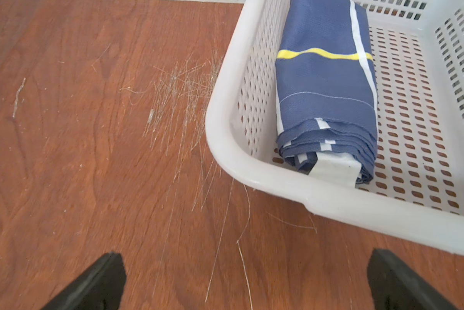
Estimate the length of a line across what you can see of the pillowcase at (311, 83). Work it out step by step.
True size ≈ 9.2 cm
Edges: (275, 84), (375, 83)
Apparent size = √((375 - 275)² + (84 - 83)²) = 100 px
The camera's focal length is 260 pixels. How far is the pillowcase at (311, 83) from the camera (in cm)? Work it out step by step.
Distance = focal length × true size / apparent size = 260 × 9.2 / 100 = 23.9 cm
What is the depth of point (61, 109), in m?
0.266
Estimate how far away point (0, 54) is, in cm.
30.3
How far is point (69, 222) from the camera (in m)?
0.208
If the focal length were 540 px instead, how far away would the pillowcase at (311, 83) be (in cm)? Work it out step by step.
Distance = focal length × true size / apparent size = 540 × 9.2 / 100 = 49.7 cm
